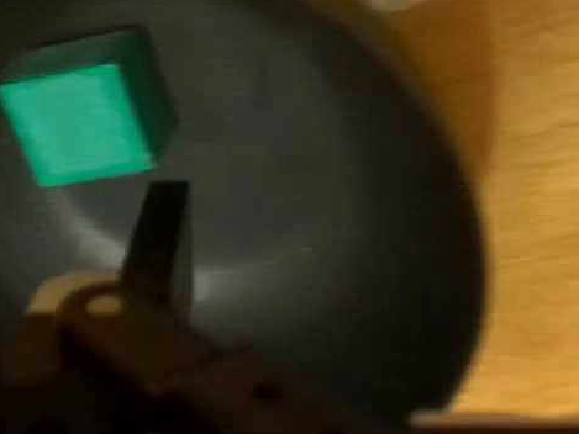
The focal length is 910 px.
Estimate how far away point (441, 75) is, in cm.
23.8
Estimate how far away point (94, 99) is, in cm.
23.0
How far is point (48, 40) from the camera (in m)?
0.248
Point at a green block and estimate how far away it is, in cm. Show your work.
Location: (83, 100)
Edges: (13, 125), (163, 95)
Span in the image = √((163 - 13)² + (125 - 95)²) = 153 px
Physical span ≈ 4.0 cm
Distance from the camera = focal length × physical span / span in the image = 910 × 4.0 / 153 = 23.8 cm
